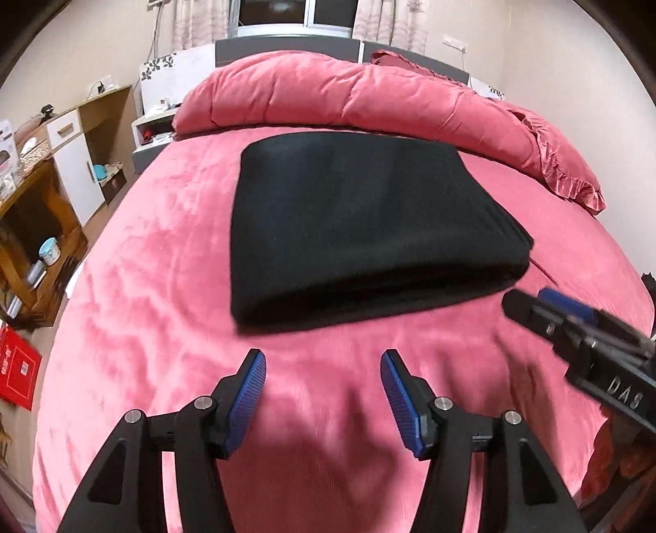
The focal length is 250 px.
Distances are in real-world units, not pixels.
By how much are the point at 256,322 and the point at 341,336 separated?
0.066 m

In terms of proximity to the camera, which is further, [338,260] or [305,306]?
[305,306]

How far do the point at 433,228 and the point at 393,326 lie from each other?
86 mm

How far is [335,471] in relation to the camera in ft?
0.421

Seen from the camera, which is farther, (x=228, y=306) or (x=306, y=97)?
(x=306, y=97)

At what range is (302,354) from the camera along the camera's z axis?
7.13 inches

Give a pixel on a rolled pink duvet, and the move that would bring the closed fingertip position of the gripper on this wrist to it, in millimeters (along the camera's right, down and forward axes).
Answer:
(349, 98), offset (60, -475, 338)

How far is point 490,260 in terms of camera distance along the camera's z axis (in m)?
0.174

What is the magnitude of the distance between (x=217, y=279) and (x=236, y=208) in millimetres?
66

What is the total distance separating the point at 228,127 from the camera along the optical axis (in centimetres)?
52.2

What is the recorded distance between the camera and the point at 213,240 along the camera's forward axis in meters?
0.244

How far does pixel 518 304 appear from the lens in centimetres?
11.0

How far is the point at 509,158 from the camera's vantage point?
557 millimetres

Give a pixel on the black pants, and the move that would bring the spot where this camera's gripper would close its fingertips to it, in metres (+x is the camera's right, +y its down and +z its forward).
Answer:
(361,221), offset (0.028, -0.082, 0.048)

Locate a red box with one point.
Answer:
(16,369)

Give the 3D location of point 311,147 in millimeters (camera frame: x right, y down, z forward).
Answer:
(-14, -156, 254)

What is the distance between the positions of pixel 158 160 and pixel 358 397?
0.592m

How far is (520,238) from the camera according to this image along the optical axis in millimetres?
192

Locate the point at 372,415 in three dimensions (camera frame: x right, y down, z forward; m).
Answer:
(0.034, 0.089, 0.156)

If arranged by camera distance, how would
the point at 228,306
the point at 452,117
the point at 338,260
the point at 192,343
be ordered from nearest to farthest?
the point at 338,260 < the point at 192,343 < the point at 228,306 < the point at 452,117

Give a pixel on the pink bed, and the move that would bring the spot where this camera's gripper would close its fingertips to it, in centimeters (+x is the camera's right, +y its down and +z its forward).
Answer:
[156,295], offset (-15.6, -2.6, 6.6)
